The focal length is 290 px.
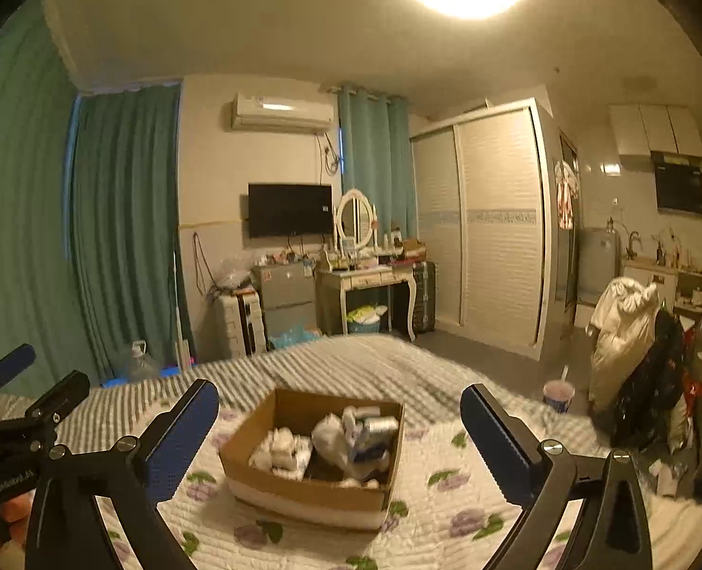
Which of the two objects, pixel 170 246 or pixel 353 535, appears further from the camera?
pixel 170 246

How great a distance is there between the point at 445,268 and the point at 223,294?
2016 mm

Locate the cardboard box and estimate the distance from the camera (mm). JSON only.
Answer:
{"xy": [313, 493], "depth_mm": 265}

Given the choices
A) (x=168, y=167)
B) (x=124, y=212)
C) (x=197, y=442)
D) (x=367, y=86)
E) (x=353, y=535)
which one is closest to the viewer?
(x=197, y=442)

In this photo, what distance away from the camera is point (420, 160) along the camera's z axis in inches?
110.42

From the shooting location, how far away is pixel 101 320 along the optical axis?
62.93 inches

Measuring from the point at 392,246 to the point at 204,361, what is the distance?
1.936 metres

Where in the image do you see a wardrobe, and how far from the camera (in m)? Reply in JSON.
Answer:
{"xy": [497, 217], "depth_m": 2.152}

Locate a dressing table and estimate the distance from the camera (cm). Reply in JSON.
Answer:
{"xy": [365, 276], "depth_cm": 230.0}

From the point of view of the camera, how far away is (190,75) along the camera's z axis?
172.1cm

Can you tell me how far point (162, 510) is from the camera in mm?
260

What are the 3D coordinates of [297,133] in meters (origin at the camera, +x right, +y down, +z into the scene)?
(-0.463, -1.352, 2.301)

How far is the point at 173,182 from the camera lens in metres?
1.837

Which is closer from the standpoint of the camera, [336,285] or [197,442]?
[197,442]

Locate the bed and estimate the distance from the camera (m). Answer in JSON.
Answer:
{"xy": [436, 538], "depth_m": 0.241}

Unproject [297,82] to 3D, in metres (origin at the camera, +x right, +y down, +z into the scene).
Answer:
(-0.482, -1.939, 2.236)

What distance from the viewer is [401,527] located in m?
0.277

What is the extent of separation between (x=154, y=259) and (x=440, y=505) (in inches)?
90.58

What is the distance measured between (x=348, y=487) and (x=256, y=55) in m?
2.667

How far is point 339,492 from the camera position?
259 millimetres

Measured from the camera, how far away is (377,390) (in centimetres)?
61.3
